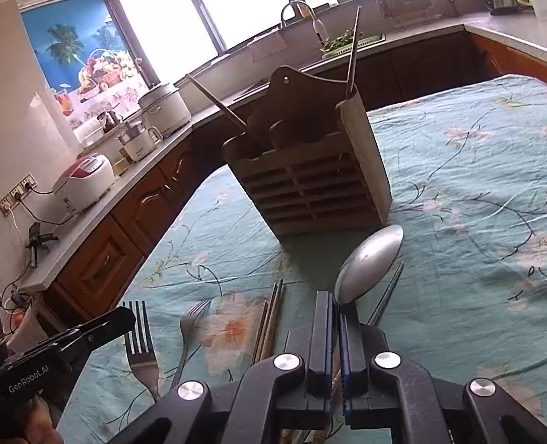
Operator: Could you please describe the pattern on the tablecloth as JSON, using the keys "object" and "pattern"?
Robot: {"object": "tablecloth", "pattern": "floral with thin branches"}
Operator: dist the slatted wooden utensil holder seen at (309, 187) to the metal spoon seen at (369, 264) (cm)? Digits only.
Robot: 20.1
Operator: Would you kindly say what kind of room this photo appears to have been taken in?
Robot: The photo appears to have been taken in a kitchen.
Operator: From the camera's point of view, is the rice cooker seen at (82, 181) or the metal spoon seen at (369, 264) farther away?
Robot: rice cooker
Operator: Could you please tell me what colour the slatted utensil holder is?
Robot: The slatted utensil holder is brown.
